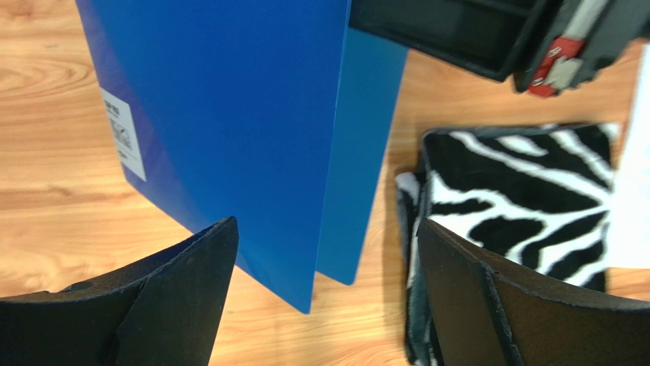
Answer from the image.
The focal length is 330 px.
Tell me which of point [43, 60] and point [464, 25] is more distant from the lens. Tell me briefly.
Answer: Probably point [43, 60].
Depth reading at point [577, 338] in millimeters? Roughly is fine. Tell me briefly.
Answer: Somewhere near 55 millimeters.
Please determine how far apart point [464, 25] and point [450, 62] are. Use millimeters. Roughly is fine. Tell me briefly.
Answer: Close to 15 millimeters.
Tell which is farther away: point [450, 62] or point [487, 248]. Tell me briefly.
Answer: Point [487, 248] is further away.
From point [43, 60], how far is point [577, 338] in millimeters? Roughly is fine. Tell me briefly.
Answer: approx 422 millimeters
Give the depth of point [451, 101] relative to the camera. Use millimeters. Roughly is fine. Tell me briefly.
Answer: The depth is 362 millimeters.
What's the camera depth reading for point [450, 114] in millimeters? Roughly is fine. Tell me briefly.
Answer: About 364 millimeters.
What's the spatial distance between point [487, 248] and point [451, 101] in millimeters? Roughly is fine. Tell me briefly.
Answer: 161 millimeters or so.
